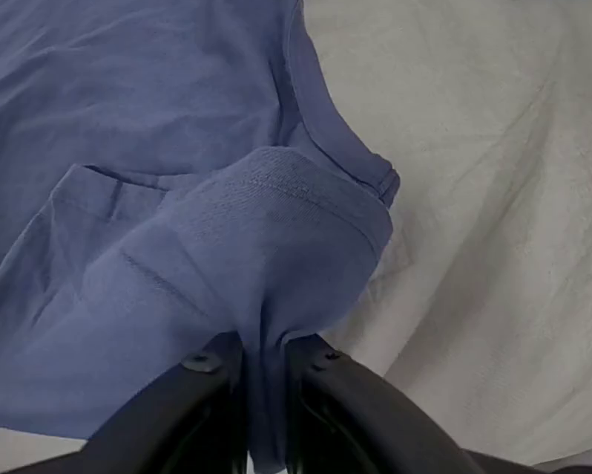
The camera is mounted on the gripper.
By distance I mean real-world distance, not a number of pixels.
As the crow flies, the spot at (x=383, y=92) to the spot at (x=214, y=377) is 176 mm.
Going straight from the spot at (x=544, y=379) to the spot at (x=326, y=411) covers 125 mm.
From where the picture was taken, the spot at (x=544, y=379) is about 154 mm away.
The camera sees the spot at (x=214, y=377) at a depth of 87 mm.
